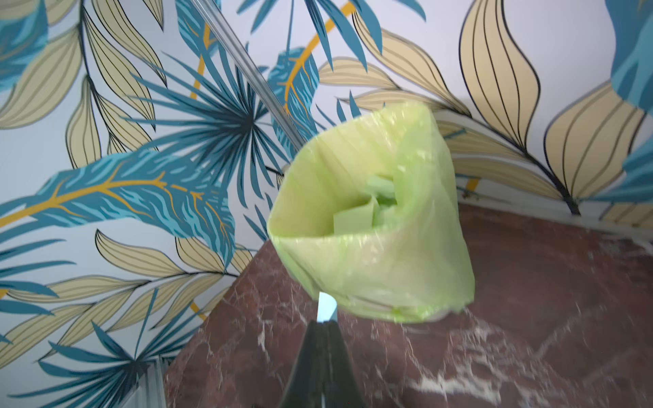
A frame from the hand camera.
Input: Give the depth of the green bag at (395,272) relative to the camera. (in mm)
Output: About 216 millimetres.
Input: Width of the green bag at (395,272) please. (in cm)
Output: About 20.2 centimetres.
